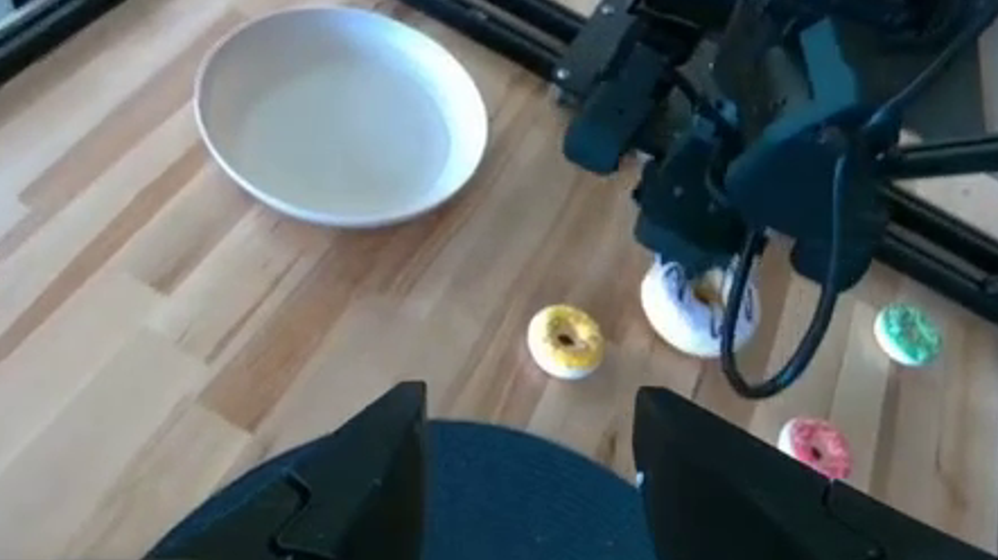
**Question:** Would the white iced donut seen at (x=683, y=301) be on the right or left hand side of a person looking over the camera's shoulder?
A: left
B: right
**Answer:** B: right

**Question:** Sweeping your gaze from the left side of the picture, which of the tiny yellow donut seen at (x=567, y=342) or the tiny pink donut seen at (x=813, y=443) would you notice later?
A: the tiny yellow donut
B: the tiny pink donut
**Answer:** B: the tiny pink donut

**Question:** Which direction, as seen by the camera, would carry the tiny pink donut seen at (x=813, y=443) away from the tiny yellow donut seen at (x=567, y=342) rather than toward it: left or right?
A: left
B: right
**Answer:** B: right

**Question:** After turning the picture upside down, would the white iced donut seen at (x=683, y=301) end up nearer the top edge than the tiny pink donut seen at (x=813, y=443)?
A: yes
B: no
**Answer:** B: no

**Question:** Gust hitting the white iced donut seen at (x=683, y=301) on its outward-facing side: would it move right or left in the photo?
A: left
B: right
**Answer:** A: left

